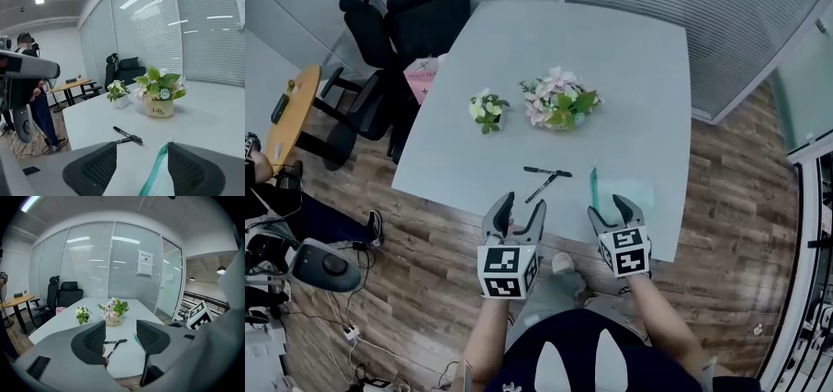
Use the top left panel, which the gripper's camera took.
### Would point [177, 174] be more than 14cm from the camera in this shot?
no

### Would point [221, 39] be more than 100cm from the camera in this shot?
no

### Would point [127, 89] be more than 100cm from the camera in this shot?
no

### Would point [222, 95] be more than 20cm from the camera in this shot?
yes

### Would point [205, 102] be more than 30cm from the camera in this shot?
yes

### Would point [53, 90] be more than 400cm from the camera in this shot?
no

